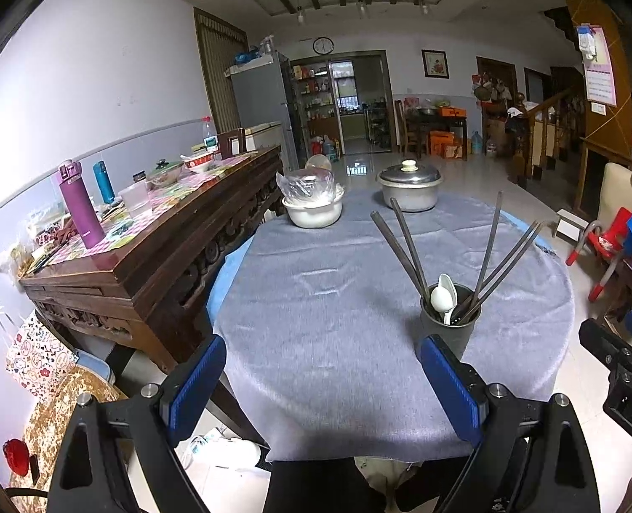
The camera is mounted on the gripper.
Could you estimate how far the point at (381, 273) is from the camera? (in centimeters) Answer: 51.9 cm
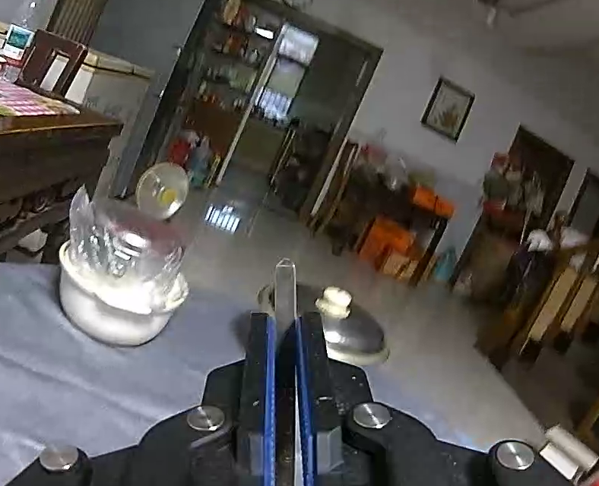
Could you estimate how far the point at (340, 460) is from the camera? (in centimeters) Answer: 7.8 cm
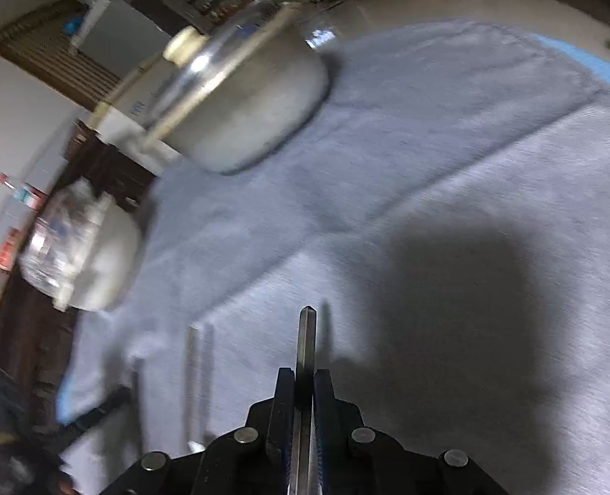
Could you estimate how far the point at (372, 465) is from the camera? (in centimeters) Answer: 5.6 cm
